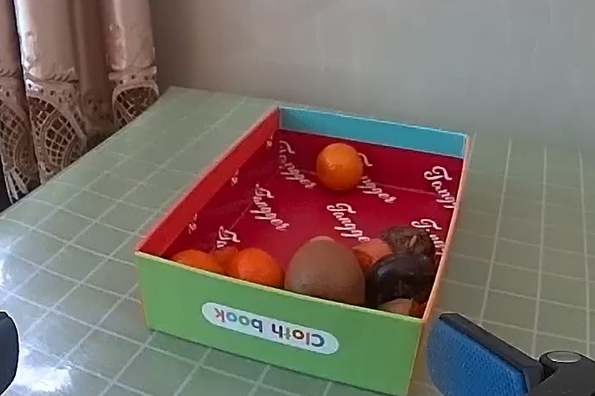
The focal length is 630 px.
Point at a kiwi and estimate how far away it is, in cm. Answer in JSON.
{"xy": [325, 271], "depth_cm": 34.6}
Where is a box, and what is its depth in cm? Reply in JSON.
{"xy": [259, 195], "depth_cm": 50.8}
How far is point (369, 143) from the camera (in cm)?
51.0
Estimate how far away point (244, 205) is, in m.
0.489
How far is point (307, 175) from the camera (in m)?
0.537
